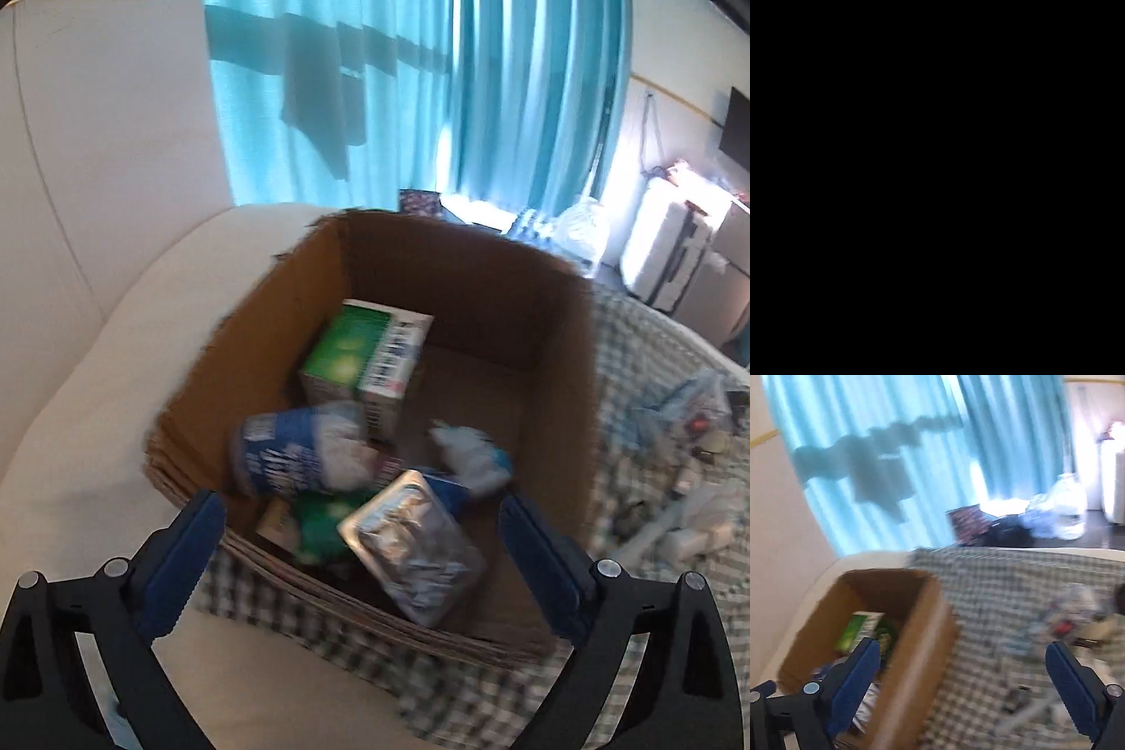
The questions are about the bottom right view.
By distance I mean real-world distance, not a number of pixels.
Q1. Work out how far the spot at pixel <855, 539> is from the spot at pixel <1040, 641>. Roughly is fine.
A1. 921 millimetres

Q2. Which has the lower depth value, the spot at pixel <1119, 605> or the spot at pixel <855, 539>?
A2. The spot at pixel <1119, 605>

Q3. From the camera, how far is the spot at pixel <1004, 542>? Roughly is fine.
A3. 1581 millimetres

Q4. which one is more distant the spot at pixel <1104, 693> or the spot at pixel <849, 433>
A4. The spot at pixel <849, 433>

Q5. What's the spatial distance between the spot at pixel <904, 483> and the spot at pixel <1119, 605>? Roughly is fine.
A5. 1148 millimetres

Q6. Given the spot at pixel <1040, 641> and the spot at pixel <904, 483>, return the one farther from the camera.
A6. The spot at pixel <904, 483>

